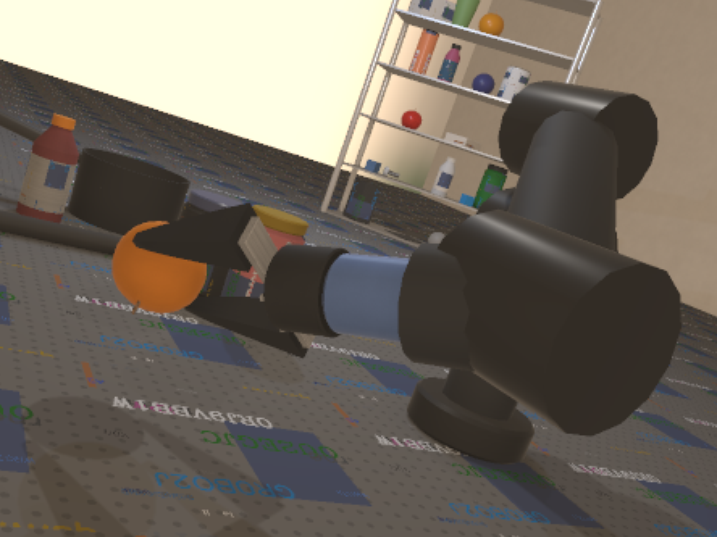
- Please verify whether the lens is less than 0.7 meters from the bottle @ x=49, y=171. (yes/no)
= no
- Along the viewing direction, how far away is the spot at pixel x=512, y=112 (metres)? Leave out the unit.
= 0.733
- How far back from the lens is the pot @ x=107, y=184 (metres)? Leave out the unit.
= 1.100
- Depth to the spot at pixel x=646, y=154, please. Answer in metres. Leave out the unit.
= 0.709
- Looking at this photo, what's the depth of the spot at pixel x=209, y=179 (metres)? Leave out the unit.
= 2.214
